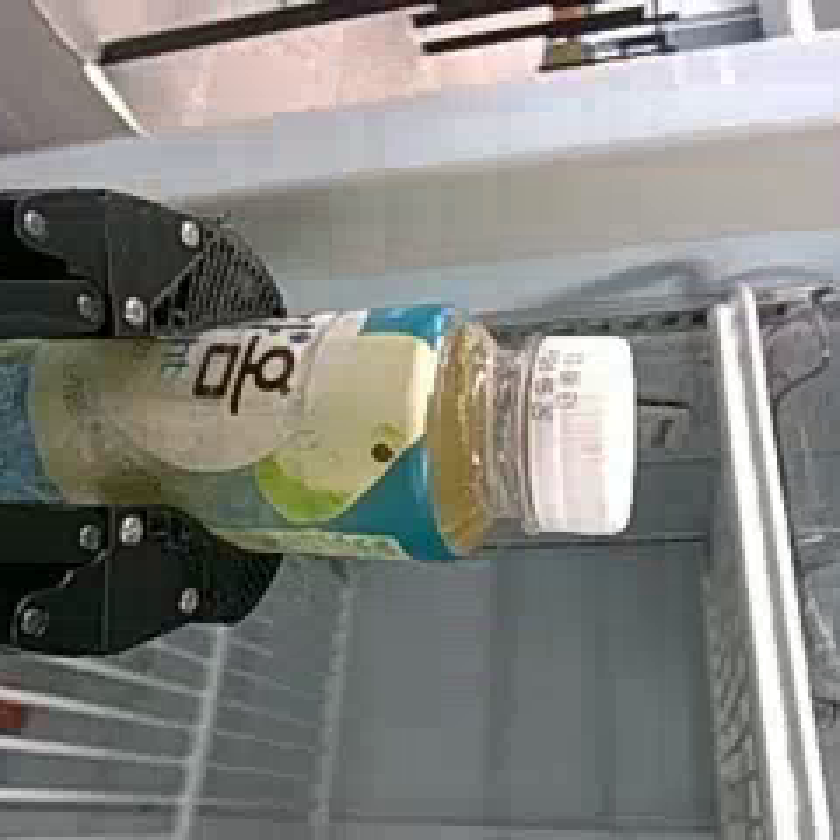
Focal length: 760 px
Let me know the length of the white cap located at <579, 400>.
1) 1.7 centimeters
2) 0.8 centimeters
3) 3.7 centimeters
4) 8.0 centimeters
3)
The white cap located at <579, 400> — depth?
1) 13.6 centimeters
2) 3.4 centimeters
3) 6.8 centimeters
1)
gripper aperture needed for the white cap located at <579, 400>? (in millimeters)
20 millimeters
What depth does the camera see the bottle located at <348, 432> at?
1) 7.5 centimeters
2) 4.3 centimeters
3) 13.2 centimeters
3)
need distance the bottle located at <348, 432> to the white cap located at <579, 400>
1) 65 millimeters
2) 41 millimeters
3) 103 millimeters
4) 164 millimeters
2)
